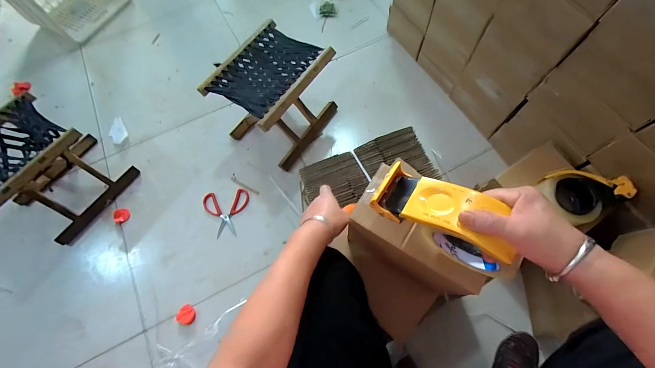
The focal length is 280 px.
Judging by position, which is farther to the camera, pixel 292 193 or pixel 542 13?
pixel 292 193

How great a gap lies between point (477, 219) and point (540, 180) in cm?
46.9

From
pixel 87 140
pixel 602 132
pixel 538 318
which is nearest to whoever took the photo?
pixel 602 132

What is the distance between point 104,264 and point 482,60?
1.315 meters

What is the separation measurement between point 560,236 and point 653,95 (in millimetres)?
529

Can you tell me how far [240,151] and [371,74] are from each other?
0.584m

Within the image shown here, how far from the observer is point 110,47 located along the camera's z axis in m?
1.228

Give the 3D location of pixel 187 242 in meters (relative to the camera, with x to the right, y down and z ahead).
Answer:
(-0.425, 0.177, 0.839)

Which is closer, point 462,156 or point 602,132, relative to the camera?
point 602,132

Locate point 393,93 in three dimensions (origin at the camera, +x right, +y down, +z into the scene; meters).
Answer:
(0.254, -0.344, 1.053)

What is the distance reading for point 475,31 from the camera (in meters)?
0.811

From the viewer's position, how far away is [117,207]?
2.998 ft

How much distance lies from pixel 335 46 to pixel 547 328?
3.888ft

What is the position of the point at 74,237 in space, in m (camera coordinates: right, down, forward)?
(-0.793, 0.167, 0.863)

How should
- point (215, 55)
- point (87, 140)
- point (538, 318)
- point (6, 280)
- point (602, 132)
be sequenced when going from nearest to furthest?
point (602, 132)
point (538, 318)
point (6, 280)
point (87, 140)
point (215, 55)

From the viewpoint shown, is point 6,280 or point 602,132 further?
point 6,280

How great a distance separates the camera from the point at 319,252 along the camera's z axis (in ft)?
1.268

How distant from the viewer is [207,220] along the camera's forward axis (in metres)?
0.869

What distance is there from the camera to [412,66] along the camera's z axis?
3.603 ft

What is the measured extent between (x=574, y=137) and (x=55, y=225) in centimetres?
146.4

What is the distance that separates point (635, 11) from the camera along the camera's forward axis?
0.499 metres

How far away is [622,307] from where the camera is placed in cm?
23.3

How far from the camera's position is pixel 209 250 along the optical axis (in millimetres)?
831
